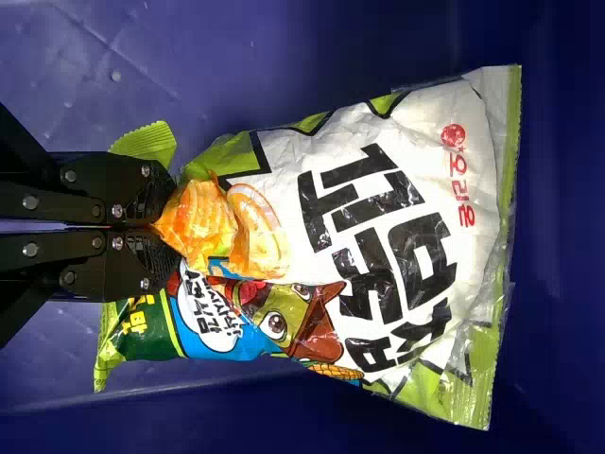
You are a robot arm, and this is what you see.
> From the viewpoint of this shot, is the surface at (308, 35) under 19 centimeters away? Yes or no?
no
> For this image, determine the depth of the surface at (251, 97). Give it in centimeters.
24.9 centimeters
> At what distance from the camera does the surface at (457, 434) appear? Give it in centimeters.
22.3 centimeters
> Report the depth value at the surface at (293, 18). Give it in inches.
9.5 inches
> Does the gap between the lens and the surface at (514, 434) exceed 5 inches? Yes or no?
yes
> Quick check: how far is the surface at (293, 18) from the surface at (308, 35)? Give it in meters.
0.014 meters
